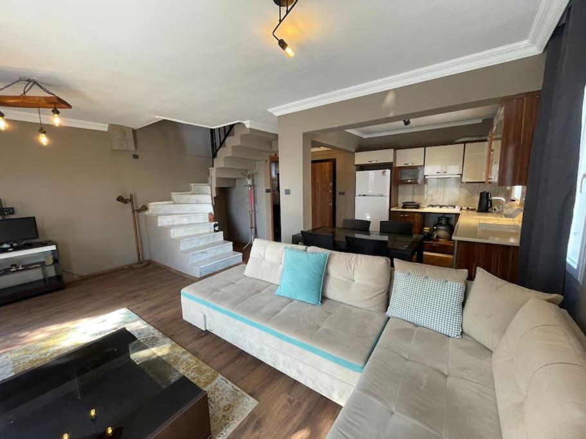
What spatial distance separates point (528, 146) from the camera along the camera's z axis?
7.00ft

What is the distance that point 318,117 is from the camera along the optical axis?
3.26 m

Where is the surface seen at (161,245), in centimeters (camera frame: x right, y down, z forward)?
(-245, 48, 447)

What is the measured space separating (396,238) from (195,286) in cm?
241

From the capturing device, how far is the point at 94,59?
2072mm

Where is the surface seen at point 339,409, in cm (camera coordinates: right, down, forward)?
(31, 125, 159)

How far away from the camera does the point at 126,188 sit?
4.56 metres

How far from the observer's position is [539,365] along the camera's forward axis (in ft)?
3.11

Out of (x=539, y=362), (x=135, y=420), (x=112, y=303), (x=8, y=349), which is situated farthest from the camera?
(x=112, y=303)

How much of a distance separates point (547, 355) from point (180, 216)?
4.83m

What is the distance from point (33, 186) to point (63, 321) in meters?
2.27

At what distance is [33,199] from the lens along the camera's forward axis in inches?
143

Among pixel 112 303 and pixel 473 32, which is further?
pixel 112 303

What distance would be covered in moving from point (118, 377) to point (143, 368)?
139 mm

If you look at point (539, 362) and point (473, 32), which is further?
point (473, 32)

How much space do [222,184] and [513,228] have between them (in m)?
5.42

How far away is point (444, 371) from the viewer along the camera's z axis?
4.32ft

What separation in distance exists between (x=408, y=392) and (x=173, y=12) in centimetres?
258

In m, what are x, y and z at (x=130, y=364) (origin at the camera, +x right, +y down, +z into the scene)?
(-1.14, 1.01, 1.68)

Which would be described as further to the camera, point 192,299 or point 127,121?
point 127,121

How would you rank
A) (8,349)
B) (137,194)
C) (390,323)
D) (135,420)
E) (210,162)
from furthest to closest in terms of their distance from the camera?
(210,162) > (137,194) > (8,349) > (390,323) > (135,420)

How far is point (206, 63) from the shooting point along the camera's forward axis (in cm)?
220

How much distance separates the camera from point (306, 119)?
3.38 metres
